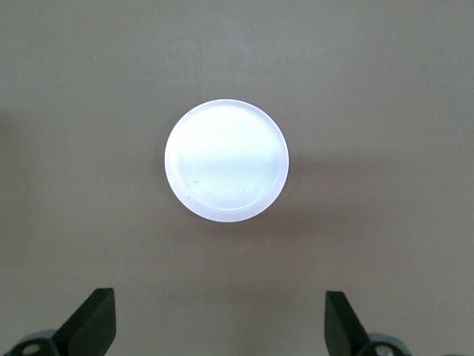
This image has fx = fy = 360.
Edge to edge, how wide is the pink plate? (Unit: millimeters) No need to be exact.
Answer: About 186 millimetres.
Give the depth of the pink plate relative to the camera. (Unit: millimeters) No need to be exact.
Answer: About 551 millimetres.
